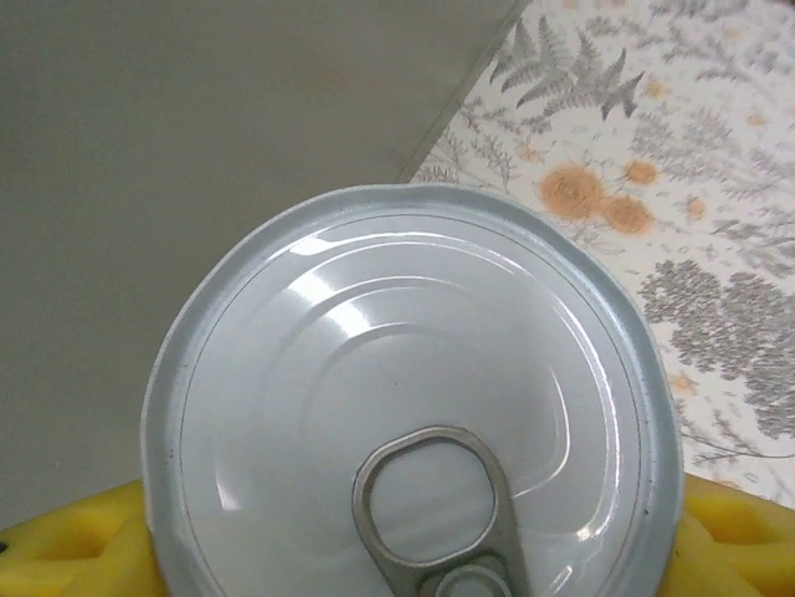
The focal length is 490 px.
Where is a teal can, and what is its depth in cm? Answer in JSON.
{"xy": [410, 373], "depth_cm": 7.4}
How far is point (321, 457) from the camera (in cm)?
7.0
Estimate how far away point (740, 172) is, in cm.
35.5
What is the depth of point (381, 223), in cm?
8.1
